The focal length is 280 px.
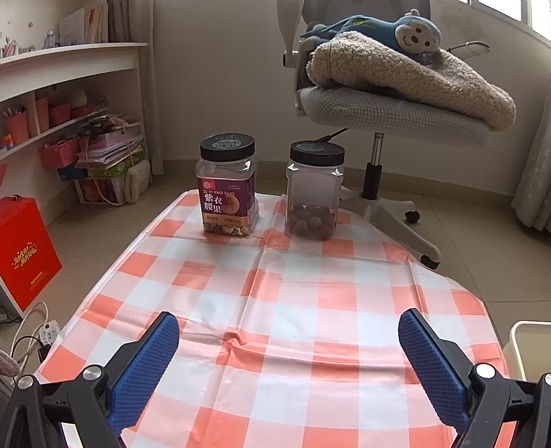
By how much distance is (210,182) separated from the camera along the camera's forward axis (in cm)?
45.2

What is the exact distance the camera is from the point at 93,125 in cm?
101.3

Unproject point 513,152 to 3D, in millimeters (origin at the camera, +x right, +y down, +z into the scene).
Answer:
(1300, -420, 1067)

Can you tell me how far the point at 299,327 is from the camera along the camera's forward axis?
0.335 m

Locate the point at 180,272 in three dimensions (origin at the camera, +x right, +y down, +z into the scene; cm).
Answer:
(-15.3, 7.6, 42.4)

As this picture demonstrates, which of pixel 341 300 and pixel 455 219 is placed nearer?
pixel 341 300

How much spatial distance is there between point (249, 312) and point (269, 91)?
3.665 feet

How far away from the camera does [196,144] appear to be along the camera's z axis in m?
1.373

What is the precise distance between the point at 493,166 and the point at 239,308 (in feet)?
5.007

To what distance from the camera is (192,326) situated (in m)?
0.333

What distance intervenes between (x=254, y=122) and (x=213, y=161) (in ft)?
3.079

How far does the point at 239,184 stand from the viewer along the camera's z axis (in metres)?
0.449

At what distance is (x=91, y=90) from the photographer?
107.6 cm

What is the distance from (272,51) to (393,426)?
1.338m

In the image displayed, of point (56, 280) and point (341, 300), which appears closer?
point (341, 300)

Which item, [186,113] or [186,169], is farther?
[186,169]

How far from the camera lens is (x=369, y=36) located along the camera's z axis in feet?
1.723

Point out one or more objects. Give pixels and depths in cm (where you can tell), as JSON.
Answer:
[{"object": "purple-labelled nut jar", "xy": [228, 184], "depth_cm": 45.0}, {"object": "red box", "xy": [16, 250]}, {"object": "clear jar", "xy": [315, 189]}, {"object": "orange-and-white checked tablecloth", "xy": [295, 300], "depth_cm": 37.6}]
